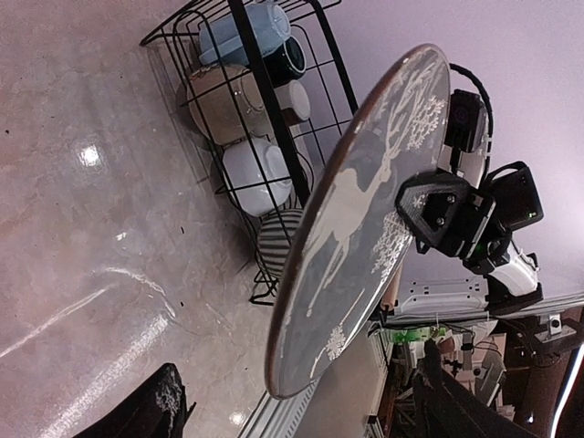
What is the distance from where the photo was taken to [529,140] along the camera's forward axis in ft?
1.89

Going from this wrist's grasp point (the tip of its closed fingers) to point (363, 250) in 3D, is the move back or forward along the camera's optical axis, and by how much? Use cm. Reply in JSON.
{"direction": "forward", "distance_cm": 10.5}

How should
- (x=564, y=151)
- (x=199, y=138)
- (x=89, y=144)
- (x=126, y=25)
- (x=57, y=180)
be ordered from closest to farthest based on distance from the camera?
(x=57, y=180)
(x=89, y=144)
(x=126, y=25)
(x=199, y=138)
(x=564, y=151)

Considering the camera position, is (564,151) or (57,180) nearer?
(57,180)

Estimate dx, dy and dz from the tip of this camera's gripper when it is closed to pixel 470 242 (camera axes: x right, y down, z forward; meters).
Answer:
(0.155, -0.031, 0.160)

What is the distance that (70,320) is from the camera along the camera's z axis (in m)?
0.23

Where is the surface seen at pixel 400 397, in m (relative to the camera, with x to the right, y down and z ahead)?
(1.231, 2.040, 3.181)

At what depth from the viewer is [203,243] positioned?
0.39 metres

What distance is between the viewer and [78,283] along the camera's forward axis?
24.1 cm

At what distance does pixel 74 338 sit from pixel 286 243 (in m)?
0.26

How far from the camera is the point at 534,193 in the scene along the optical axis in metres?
0.27

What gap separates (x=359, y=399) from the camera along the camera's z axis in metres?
0.79

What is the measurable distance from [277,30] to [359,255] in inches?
12.49

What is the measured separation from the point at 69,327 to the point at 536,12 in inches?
36.43

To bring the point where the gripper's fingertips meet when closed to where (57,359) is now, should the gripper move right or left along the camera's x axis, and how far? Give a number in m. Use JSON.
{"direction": "left", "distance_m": 0.202}

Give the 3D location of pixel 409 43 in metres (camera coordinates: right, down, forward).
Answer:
(0.253, -0.383, 0.599)

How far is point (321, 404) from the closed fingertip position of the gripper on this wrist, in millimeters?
607

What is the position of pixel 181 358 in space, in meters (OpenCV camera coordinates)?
(-0.127, 0.157, 0.329)

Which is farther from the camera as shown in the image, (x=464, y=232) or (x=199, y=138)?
(x=199, y=138)

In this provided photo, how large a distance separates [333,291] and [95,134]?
10.64 inches

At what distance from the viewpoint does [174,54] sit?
1.250ft

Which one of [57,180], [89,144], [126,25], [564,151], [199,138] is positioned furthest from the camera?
[564,151]

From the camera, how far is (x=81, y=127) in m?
0.26

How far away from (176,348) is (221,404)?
0.365 ft

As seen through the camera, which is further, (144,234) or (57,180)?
(144,234)

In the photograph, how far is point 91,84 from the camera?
0.27 meters

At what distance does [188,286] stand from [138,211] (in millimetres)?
107
